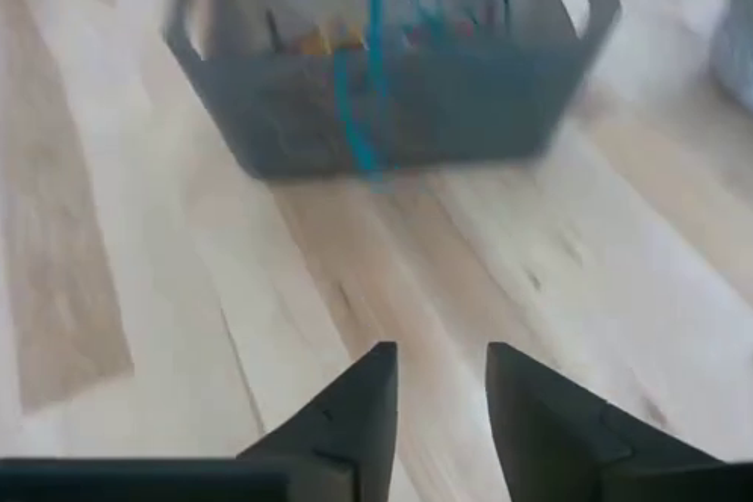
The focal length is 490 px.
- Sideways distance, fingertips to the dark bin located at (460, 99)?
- right: 1.8 cm
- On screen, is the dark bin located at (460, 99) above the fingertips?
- yes
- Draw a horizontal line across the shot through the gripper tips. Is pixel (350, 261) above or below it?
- above
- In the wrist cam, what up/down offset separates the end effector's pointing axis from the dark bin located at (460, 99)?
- up: 5.3 cm
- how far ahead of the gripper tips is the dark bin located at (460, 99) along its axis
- around 14.4 cm
